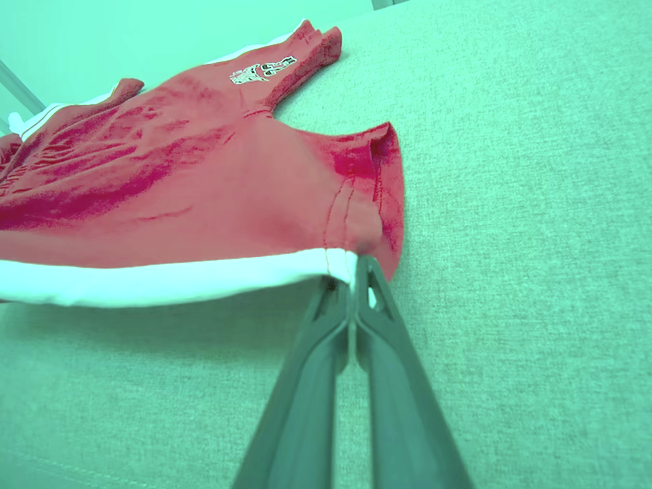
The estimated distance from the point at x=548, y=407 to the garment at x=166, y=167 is 24.7 cm.
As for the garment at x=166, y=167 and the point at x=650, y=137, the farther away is the garment at x=166, y=167.
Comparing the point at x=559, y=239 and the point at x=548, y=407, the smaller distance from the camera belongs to the point at x=548, y=407.
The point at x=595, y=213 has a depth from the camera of 13.8 cm.
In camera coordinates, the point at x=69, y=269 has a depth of 15.1 cm.
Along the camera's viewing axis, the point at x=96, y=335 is 21.3 cm out.
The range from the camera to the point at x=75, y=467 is 18.6 cm.
